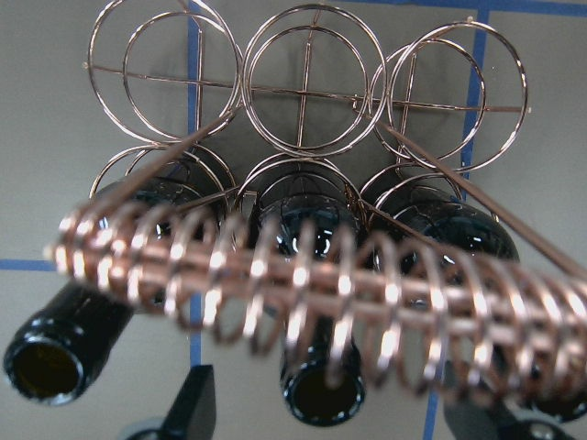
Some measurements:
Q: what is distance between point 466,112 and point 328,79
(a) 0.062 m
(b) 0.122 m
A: b
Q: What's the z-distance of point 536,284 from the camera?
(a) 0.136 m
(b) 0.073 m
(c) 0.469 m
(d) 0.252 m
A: a
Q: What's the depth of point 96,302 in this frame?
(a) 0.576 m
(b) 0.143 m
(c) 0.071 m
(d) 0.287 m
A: b
